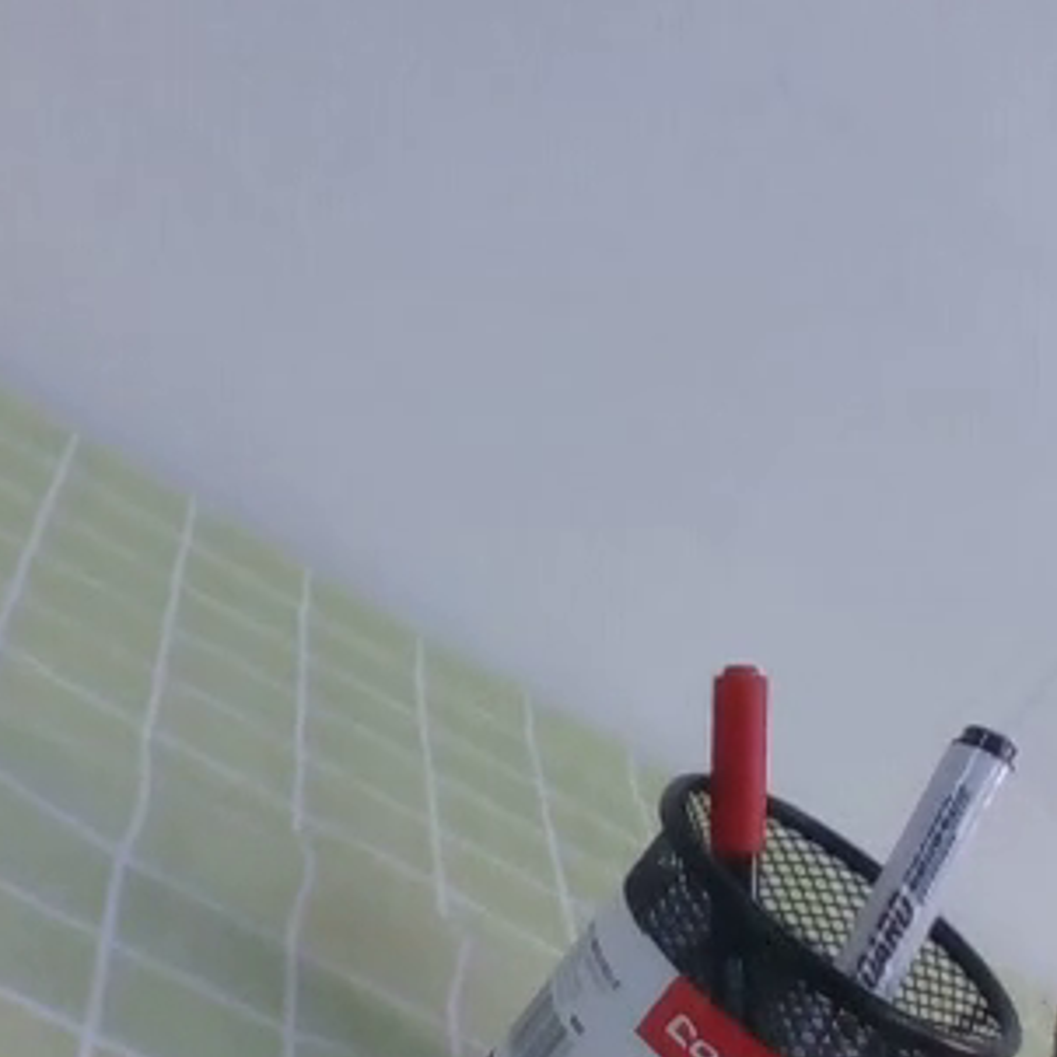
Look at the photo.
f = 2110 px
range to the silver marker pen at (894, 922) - 0.467 metres
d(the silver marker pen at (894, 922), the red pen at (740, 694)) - 0.062 metres
